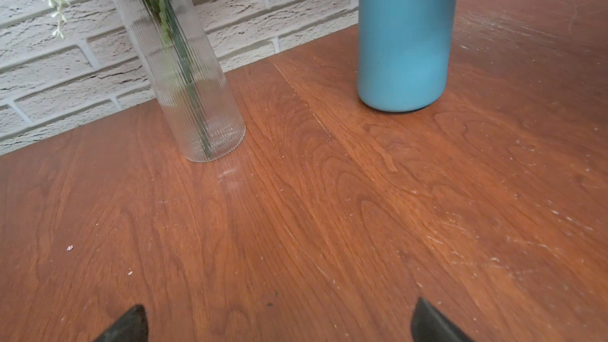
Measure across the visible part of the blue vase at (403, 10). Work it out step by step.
True size ~ 9.0 cm
Edges: (359, 9), (454, 13)
Apparent size = sqrt((454 - 359)**2 + (13 - 9)**2) = 95 px
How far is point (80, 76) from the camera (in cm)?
44.8
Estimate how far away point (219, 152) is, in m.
0.33
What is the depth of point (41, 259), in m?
0.28
